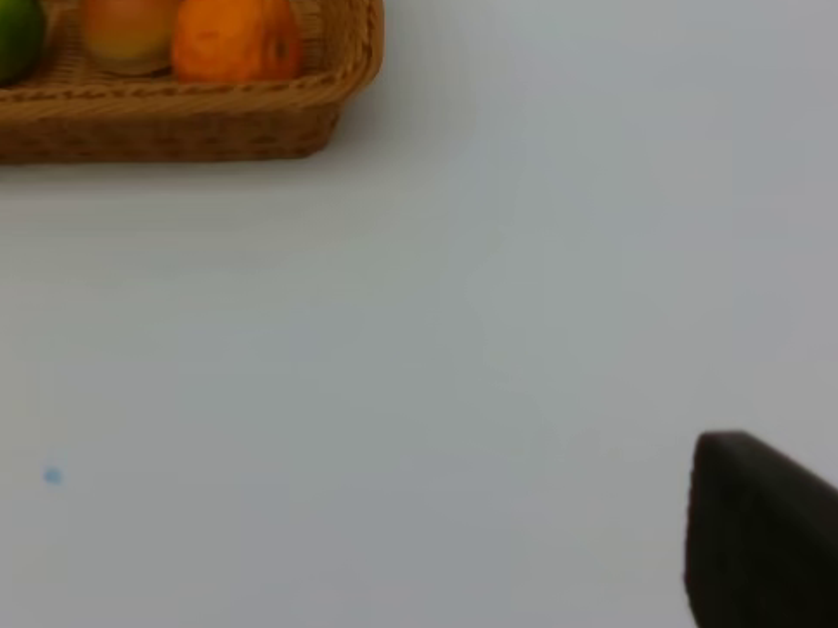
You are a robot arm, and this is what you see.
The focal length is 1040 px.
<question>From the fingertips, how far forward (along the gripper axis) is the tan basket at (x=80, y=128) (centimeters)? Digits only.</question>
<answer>42.3</answer>
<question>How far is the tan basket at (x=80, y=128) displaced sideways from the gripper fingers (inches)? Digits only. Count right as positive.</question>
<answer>-4.3</answer>
